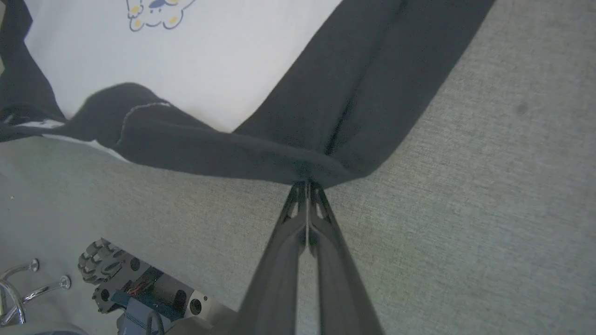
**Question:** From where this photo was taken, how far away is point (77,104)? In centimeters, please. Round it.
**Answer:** 18 cm

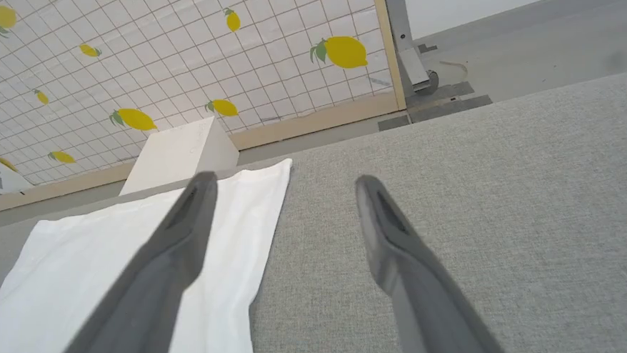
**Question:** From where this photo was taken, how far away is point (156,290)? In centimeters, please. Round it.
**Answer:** 7 cm

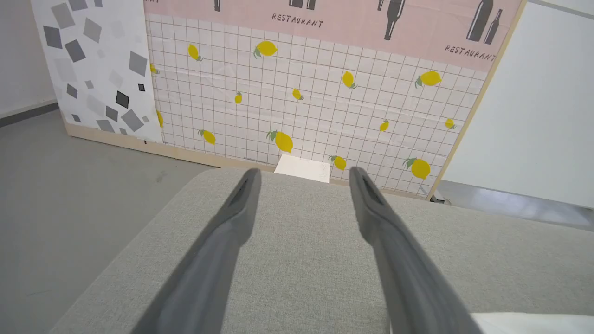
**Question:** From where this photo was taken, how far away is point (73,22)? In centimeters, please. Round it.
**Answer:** 88 cm

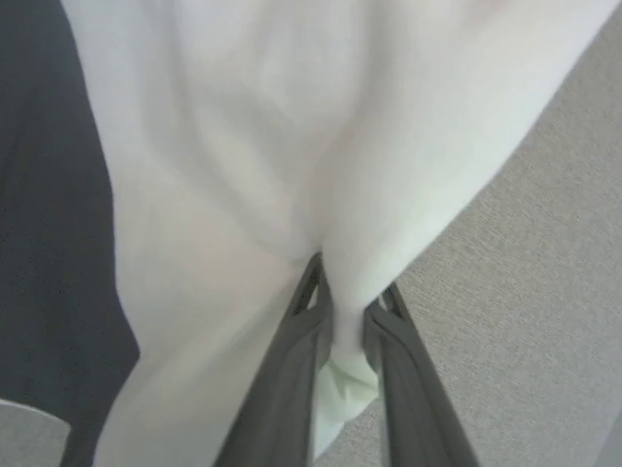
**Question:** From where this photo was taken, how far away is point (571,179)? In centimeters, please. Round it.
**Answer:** 20 cm

